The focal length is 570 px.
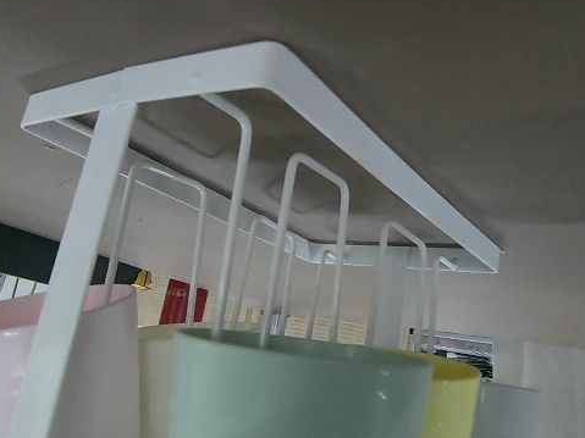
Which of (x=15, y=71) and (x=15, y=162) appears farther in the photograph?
(x=15, y=162)

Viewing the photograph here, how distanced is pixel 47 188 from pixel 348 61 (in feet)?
0.95

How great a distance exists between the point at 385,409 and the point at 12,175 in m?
0.32

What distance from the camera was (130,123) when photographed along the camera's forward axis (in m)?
0.18

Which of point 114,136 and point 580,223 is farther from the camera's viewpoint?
point 580,223

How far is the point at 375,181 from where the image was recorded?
255 millimetres

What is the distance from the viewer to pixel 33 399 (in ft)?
0.55

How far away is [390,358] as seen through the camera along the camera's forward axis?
0.591 ft

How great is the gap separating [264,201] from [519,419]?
166mm

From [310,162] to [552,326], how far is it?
448 mm

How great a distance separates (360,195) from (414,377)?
14.6cm

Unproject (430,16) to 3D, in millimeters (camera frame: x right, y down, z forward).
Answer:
(33, -49, 136)

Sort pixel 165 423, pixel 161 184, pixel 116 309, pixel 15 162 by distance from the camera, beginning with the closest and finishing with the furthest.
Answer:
1. pixel 116 309
2. pixel 165 423
3. pixel 161 184
4. pixel 15 162

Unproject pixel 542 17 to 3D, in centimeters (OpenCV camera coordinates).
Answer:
(5.7, -4.6, 12.9)

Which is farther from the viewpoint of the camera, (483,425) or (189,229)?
(189,229)

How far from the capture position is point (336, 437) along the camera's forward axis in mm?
132

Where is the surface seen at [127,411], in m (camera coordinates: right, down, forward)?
(-0.062, 0.073, 0.217)

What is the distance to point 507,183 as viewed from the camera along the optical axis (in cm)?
23.1

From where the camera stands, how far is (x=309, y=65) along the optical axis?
6.64 inches

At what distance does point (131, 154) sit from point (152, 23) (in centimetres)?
12.2

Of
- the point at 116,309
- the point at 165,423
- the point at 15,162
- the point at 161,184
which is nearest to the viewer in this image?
the point at 116,309

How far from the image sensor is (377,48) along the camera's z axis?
153 millimetres

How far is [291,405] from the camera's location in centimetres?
13.1
